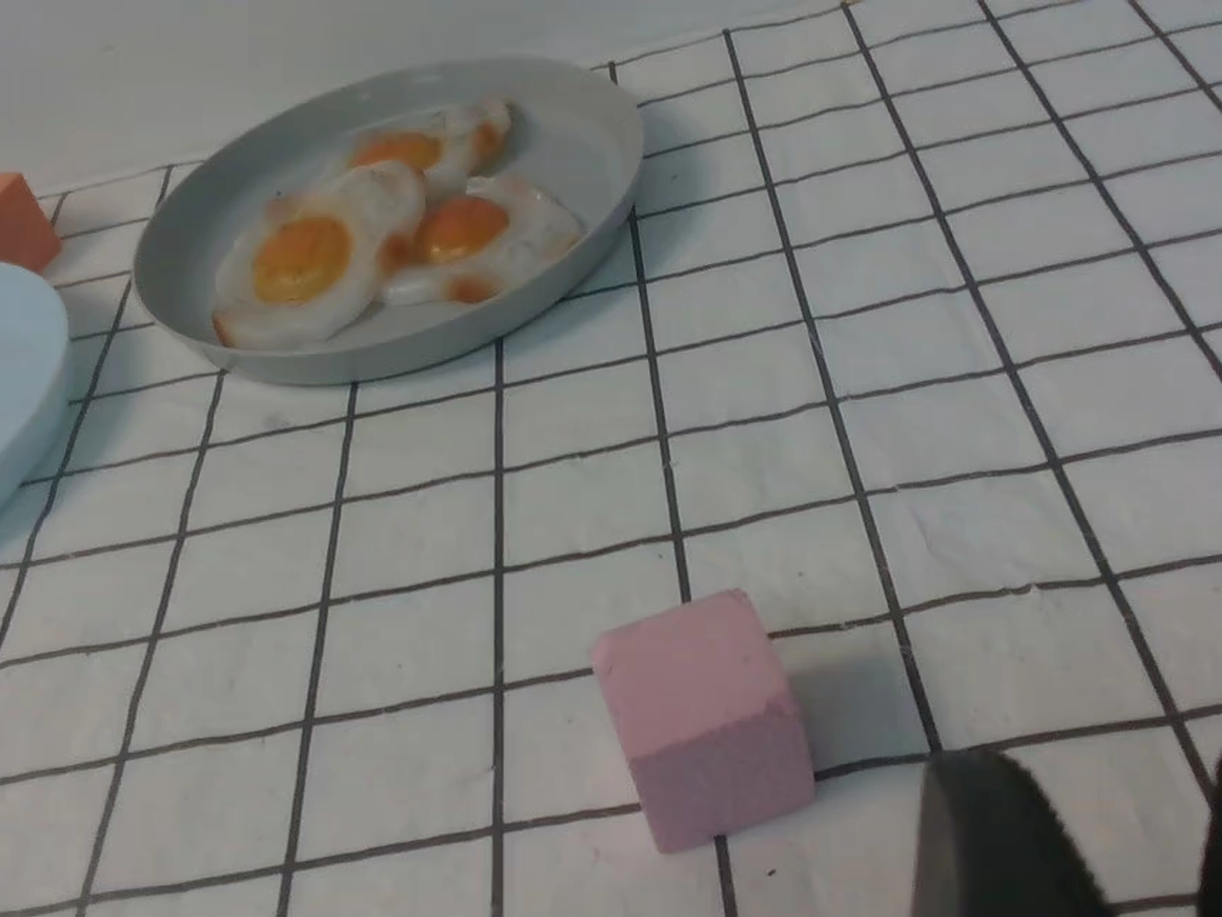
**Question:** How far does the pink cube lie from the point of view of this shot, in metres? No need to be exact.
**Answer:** 0.25

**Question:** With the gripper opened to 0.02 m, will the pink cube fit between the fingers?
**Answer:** no

